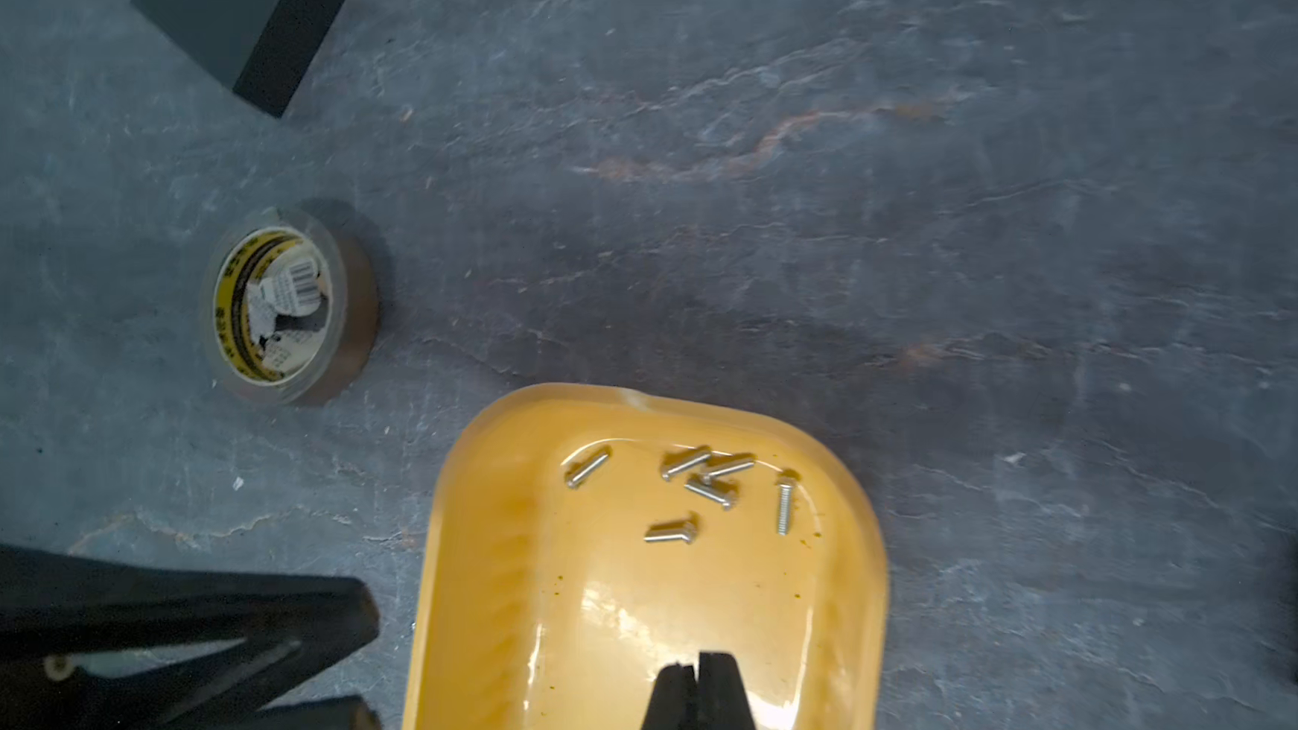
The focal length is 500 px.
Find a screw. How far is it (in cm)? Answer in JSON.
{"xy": [579, 471], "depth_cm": 24.2}
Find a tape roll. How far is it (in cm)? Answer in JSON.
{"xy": [291, 293], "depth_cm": 27.2}
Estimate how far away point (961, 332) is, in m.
0.215
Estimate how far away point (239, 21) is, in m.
0.270
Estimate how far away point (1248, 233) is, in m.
0.194
